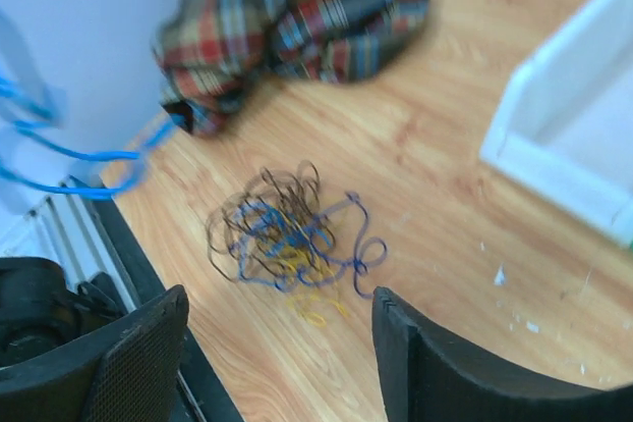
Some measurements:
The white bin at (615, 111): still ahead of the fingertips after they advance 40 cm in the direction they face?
no
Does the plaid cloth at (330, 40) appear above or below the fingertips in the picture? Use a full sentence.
In the picture, the plaid cloth at (330, 40) is above the fingertips.
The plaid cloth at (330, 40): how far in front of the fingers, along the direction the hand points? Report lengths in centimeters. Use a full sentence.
The along-axis distance from the fingertips to the plaid cloth at (330, 40) works out to 38.6 cm.
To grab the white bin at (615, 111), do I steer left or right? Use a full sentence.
To center on the white bin at (615, 111), the arm must translate right.
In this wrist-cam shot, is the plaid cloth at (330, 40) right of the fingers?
yes
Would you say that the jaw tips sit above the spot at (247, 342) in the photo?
Yes.
